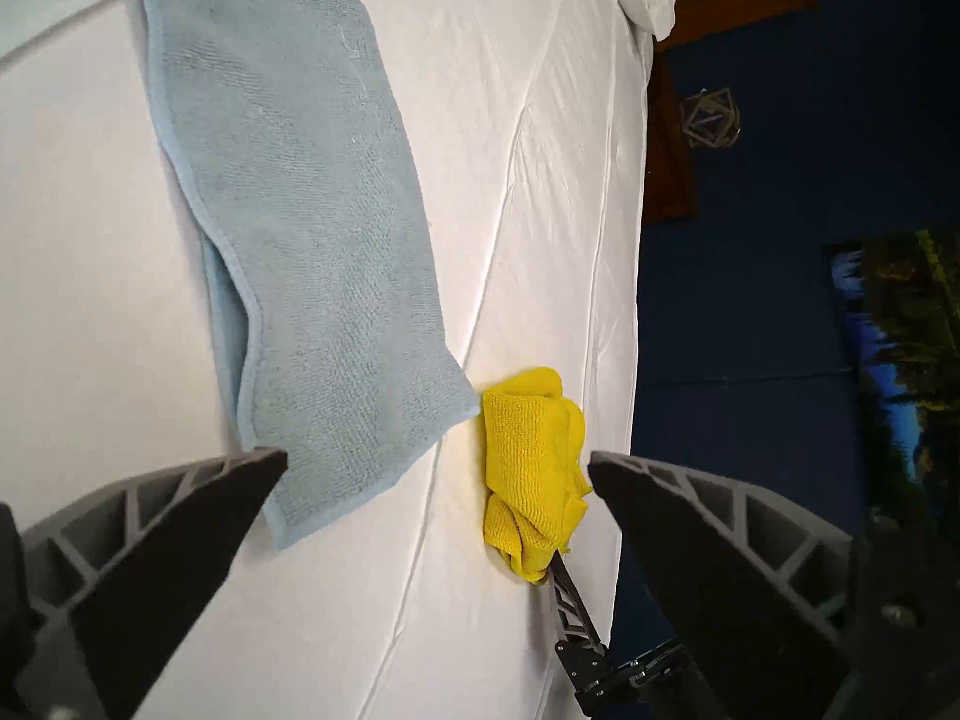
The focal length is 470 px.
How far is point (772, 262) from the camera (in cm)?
141.1
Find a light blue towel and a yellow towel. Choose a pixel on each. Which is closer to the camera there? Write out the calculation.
Light blue towel: pixel (278, 123), depth: about 19.2 cm
Yellow towel: pixel (535, 428), depth: about 27.7 cm
Comparison: 19.2 < 27.7
Closer: light blue towel
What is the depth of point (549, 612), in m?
0.35
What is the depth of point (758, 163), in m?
1.62
